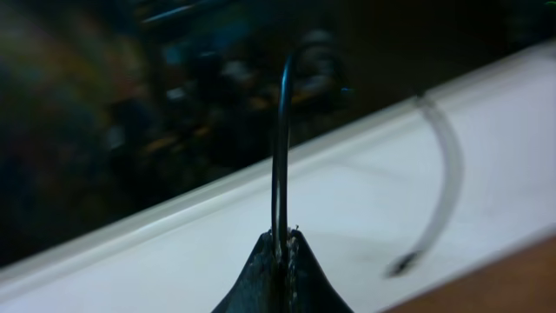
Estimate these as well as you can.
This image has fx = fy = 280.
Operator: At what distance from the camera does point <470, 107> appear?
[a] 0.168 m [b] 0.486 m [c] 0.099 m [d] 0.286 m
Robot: [b] 0.486 m
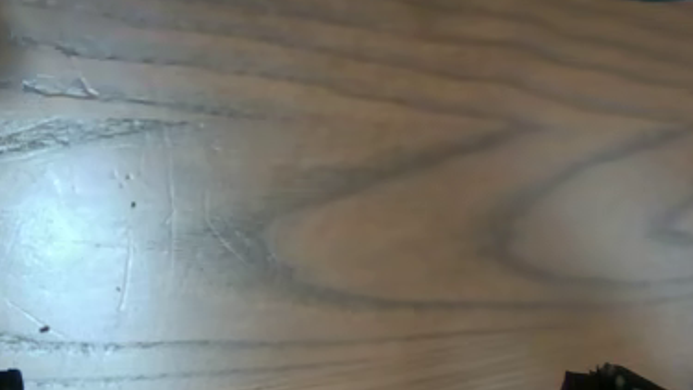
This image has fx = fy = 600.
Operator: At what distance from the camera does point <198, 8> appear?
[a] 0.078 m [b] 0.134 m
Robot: [b] 0.134 m
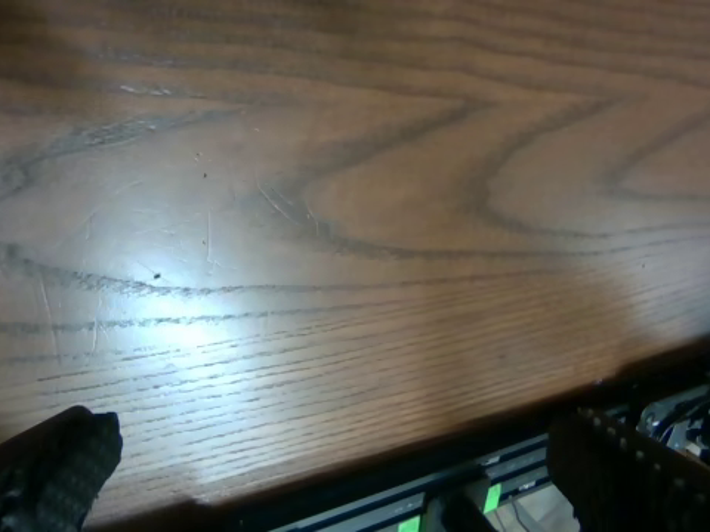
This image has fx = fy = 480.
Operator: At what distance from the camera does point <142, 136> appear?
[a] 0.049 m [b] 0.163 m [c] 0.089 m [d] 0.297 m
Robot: [b] 0.163 m
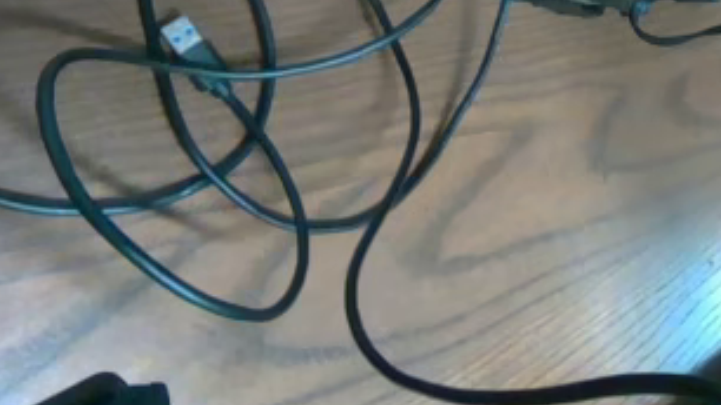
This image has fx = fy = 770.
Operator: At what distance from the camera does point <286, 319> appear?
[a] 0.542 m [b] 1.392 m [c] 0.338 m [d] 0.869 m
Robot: [c] 0.338 m
